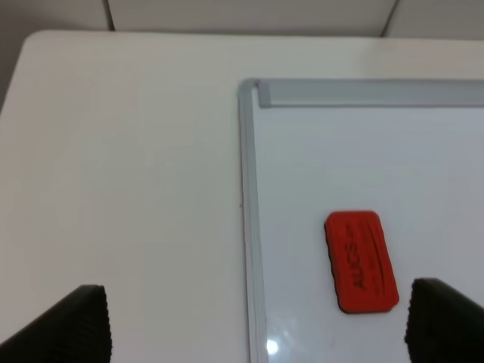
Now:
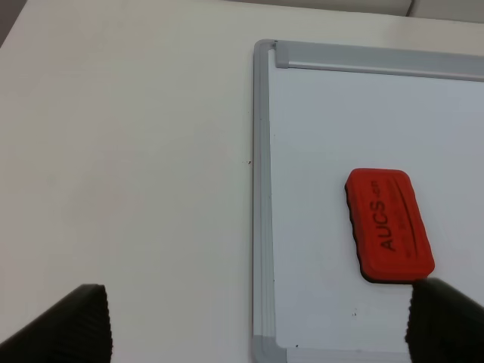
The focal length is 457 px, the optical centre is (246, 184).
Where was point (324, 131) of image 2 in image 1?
[305, 172]
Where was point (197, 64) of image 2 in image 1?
[188, 110]
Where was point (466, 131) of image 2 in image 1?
[431, 161]
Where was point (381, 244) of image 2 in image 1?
[354, 283]
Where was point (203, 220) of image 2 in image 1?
[204, 269]
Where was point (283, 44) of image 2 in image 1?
[266, 84]
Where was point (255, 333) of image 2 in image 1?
out of view
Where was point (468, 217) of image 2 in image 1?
[429, 247]
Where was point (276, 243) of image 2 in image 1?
[267, 285]
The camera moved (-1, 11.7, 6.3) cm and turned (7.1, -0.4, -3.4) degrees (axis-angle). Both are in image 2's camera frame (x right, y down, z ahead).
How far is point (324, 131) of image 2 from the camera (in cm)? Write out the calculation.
In image 1: (305, 172)
Lens distortion: small
With the camera's turn undone = (305, 172) rotated by (-7.1, 0.4, 3.4) degrees = (307, 232)
Parallax in y = 232 − 131 = 101 px
Pixels from centre = 232 − 184 = 48 px
Depth = (focal length × move down − pixels from centre × move ahead) ÷ parallax = (457 × 11.7 − 48 × 6.3) ÷ 101 = (5346.9 − 302.4) ÷ 101 = 5044.5 ÷ 101 = 49.9 cm
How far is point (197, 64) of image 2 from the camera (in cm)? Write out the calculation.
In image 1: (188, 110)
Lens distortion: small
With the camera's turn undone = (188, 110) rotated by (-7.1, 0.4, 3.4) degrees = (195, 164)
Parallax in y = 164 − 64 = 100 px
Pixels from centre = 164 − 184 = -20 px
Depth = (focal length × move down − pixels from centre × move ahead) ÷ parallax = (457 × 11.7 − (-20) × 6.3) ÷ 100 = (5346.9 − (-126)) ÷ 100 = 5472.9 ÷ 100 = 54.7 cm
